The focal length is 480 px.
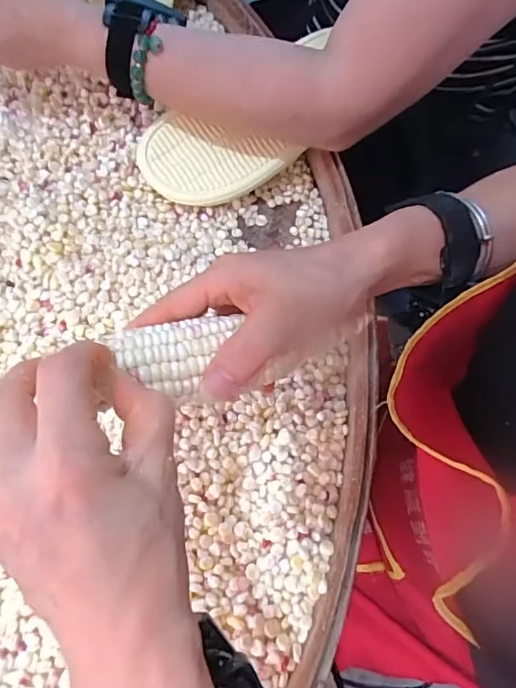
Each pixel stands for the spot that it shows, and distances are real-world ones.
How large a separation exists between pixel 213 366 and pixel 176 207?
0.890 feet

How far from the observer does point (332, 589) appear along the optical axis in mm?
337

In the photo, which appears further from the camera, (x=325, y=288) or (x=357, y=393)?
(x=357, y=393)

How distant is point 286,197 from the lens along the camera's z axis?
487 mm

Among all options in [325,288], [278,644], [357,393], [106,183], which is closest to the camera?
[325,288]

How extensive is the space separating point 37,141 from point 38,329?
0.19m

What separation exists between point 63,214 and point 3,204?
56 mm

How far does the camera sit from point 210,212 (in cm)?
45.9

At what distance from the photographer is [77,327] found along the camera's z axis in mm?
411

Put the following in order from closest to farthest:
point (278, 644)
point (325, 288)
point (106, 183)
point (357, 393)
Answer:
point (325, 288) → point (278, 644) → point (357, 393) → point (106, 183)

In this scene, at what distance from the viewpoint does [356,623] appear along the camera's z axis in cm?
45.0

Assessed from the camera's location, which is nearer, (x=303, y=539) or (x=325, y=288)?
(x=325, y=288)

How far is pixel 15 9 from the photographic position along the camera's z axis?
35.0 centimetres

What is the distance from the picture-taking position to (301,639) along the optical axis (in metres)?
0.34

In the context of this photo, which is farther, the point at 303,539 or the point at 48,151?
the point at 48,151

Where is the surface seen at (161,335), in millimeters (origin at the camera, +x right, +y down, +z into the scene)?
(-47, -5, 234)

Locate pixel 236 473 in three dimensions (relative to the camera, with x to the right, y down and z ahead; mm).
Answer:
(-17, 101, 387)

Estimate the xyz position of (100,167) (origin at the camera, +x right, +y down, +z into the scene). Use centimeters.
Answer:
(-15.1, -17.0, 45.3)

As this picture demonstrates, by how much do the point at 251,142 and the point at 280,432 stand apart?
10.35 inches

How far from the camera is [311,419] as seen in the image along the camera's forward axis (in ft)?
1.29

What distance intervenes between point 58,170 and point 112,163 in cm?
5.4

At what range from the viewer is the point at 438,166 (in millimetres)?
673

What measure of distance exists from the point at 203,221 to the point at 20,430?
0.32m
